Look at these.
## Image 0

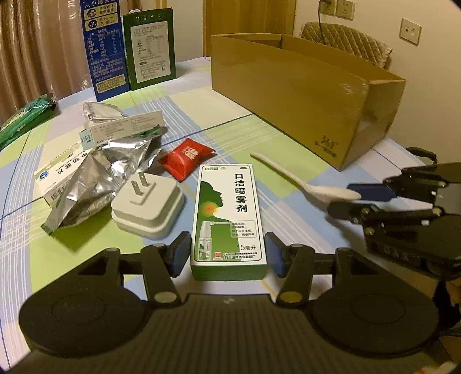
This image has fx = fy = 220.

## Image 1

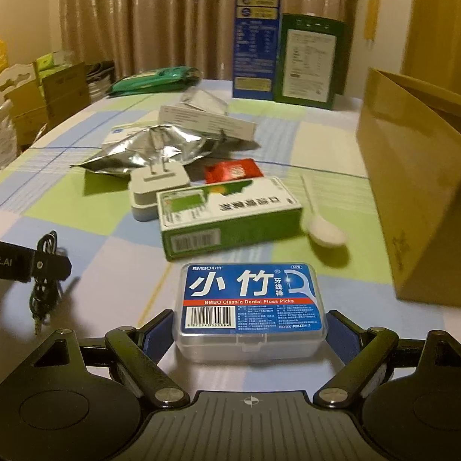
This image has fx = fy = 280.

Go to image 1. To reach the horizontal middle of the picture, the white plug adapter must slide right.
